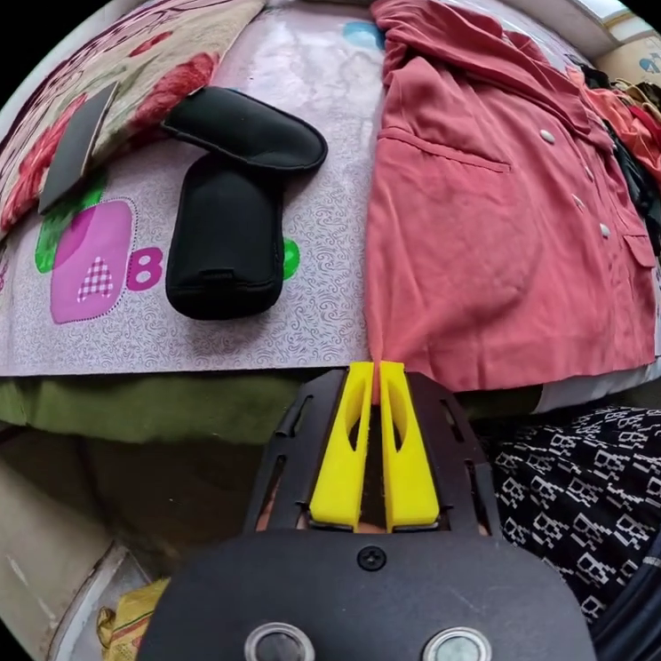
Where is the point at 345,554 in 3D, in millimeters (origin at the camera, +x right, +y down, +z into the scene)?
(2, 49, 40)

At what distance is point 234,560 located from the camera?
0.130 ft

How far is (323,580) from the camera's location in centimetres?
3.5

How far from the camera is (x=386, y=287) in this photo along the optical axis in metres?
0.150

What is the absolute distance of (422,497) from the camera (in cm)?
5.7

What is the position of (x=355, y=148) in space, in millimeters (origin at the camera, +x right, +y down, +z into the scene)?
(15, -143, 169)

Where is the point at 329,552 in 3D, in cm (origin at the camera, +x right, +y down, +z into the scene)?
(-0.2, 4.9, 4.1)

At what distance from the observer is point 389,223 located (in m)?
0.159

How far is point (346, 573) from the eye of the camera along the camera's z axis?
36 mm

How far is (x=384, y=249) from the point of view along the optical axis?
15.5 centimetres

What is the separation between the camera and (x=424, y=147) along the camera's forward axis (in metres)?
0.170

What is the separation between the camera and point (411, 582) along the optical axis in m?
0.032
